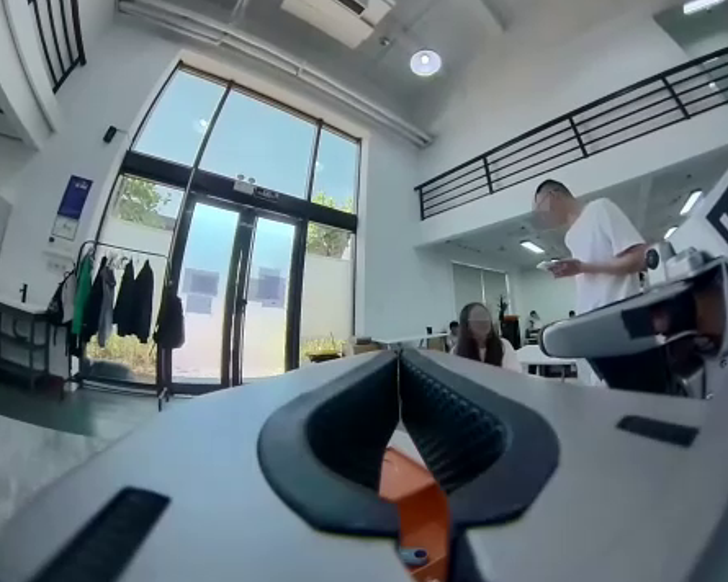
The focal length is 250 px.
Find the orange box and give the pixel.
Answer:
(413, 492)

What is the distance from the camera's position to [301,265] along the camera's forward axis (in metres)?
3.38

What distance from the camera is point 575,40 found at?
1589 millimetres

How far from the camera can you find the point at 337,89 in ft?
10.23

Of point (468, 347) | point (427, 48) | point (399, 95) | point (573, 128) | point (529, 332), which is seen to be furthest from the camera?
point (529, 332)

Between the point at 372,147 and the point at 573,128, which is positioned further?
the point at 372,147

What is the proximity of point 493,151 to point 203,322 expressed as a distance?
4568 mm

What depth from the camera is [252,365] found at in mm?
3010

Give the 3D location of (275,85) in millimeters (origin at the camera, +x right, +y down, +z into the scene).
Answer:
(-1438, -2956, 2813)

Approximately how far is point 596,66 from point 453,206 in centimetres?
312.2

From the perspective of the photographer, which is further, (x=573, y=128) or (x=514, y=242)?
(x=514, y=242)

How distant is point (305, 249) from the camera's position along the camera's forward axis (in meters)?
3.42

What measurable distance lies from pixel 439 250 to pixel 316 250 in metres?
2.43

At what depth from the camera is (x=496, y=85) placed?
2.81 metres

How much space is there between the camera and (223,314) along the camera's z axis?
9.309 ft

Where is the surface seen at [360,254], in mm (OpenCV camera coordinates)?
(-56, -553, 3712)

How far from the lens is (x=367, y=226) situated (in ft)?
12.12

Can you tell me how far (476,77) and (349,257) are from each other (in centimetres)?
401.3
